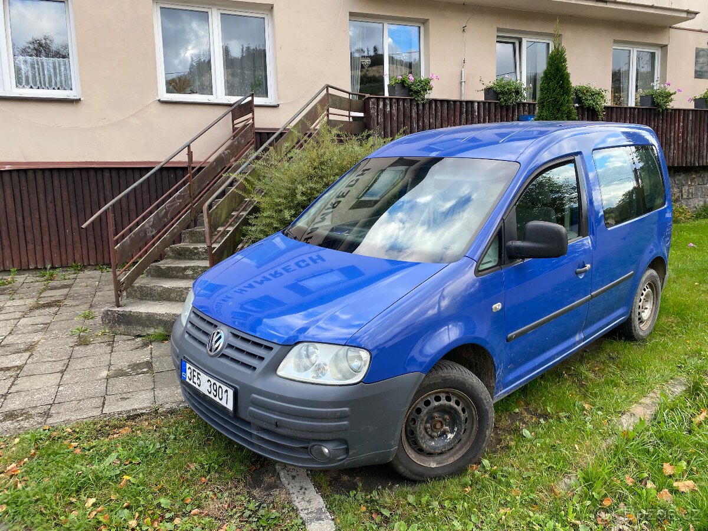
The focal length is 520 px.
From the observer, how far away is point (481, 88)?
413 inches

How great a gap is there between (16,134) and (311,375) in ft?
24.3

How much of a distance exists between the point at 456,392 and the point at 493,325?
44 centimetres

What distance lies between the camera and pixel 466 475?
2889mm

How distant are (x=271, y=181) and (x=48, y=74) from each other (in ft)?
15.0

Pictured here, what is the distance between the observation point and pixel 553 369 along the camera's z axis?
4.26 metres

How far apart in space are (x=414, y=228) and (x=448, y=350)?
88 cm

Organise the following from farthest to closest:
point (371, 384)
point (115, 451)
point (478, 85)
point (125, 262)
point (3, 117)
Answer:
point (478, 85) → point (3, 117) → point (125, 262) → point (115, 451) → point (371, 384)

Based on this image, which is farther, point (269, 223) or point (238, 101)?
point (238, 101)

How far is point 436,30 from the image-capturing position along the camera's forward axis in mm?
9961

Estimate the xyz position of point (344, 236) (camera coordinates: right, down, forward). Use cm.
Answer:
(-6, -19, 341)

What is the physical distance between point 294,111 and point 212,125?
1571mm

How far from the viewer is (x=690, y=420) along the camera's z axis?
329cm

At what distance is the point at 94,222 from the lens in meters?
8.11

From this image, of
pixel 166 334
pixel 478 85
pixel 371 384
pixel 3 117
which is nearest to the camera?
pixel 371 384

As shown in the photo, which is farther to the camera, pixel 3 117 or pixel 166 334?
pixel 3 117

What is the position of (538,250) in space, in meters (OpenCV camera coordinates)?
(1.05, -0.09, 2.93)

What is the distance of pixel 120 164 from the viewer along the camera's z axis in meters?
8.08

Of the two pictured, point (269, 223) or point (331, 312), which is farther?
point (269, 223)

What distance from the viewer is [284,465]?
308 centimetres

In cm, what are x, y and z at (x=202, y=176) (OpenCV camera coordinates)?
(-214, -126, 733)

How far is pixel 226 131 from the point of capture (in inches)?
340

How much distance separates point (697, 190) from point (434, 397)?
43.9 feet
